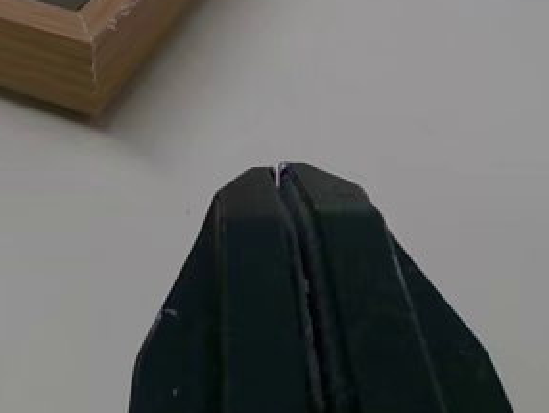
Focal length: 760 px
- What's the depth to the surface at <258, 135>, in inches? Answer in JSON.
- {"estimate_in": 7.6}
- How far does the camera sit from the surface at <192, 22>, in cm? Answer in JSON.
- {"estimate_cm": 22.1}
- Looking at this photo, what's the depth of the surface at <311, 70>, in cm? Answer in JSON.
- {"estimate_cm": 21.2}
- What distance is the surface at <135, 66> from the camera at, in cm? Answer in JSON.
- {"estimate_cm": 18.9}
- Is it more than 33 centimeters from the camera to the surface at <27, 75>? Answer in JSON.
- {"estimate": false}
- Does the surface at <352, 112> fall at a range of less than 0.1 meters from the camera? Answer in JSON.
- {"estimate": false}
